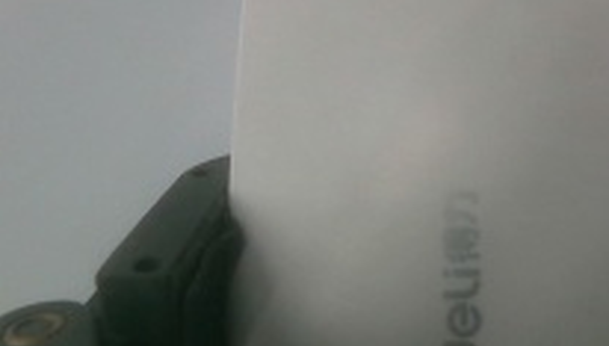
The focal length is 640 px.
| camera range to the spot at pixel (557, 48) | 8 centimeters |
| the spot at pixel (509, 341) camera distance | 8 centimeters |
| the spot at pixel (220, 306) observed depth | 8 centimeters |
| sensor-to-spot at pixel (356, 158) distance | 8 centimeters |
